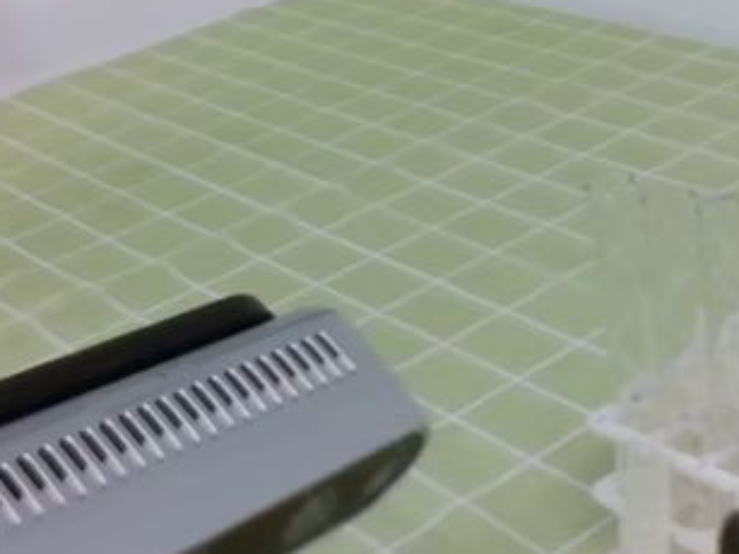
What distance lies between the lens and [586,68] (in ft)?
3.098

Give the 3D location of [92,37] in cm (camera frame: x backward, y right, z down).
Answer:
(-112.3, -21.1, -18.3)

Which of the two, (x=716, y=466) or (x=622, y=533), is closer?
(x=716, y=466)

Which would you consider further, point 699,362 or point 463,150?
point 463,150

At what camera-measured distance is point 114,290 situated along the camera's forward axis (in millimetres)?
736

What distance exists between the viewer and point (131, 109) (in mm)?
970

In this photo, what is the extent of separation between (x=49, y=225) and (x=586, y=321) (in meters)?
0.320

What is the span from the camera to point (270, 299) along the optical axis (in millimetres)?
709

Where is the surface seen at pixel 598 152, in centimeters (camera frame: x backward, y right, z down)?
(-82.4, 12.8, -6.9)

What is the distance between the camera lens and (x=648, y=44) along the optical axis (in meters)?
0.973

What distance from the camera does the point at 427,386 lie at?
62.3 centimetres

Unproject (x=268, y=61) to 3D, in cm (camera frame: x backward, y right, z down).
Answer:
(-102.7, -7.1, -15.1)

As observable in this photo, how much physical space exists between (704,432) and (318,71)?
1.972ft

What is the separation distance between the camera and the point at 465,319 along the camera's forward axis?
26.46 inches

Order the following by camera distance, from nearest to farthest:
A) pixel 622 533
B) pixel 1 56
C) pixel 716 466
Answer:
pixel 716 466
pixel 622 533
pixel 1 56

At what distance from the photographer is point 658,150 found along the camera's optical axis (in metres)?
0.819

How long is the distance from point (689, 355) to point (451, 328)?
23.3 centimetres

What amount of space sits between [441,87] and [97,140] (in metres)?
0.222

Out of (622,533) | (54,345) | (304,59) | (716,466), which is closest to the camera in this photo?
(716,466)

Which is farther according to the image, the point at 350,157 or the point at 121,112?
the point at 121,112

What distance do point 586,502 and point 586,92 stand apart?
422 mm

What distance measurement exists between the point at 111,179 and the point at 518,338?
316 mm

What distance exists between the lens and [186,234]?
2.574ft
